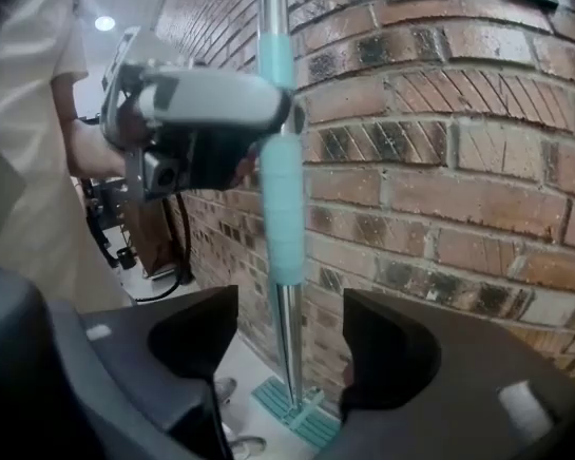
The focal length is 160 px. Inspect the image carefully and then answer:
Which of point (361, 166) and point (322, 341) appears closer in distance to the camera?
point (361, 166)

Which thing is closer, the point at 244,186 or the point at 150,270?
the point at 244,186

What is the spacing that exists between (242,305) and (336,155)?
30.06 inches

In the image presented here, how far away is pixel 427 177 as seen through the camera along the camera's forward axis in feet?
0.465

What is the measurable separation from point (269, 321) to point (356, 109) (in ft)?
2.198

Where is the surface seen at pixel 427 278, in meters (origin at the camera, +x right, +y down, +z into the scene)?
(0.193, 0.072, 0.176)

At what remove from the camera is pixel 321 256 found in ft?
0.979

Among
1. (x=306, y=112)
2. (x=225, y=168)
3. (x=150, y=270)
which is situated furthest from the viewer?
(x=150, y=270)

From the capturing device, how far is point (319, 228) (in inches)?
10.98

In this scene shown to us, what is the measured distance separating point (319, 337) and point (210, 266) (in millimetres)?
751

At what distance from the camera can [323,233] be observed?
0.909 feet

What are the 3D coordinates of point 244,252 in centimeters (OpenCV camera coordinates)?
(-14.1, 7.6, 51.5)

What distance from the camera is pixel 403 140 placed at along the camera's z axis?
0.472 ft

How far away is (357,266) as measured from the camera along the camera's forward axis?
25.2 cm

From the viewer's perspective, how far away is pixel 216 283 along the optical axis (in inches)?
36.85

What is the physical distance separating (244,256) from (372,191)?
1.467 ft

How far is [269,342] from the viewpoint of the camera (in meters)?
0.672
